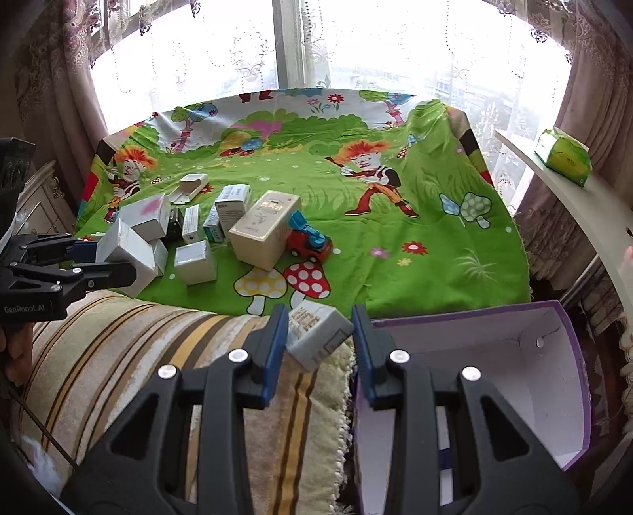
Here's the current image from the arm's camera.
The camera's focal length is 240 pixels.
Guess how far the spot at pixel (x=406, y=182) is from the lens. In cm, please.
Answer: That's 42.0 cm.
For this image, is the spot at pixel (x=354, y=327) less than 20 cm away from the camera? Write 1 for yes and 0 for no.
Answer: 1
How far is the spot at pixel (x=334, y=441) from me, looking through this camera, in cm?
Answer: Roughly 12.1 cm from the viewpoint.
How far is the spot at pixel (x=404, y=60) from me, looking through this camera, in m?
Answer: Looks like 0.513 m.
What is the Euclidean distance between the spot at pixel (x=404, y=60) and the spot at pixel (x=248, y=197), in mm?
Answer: Around 609 mm, point to point.
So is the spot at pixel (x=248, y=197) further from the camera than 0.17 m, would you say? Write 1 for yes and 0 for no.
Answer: 1
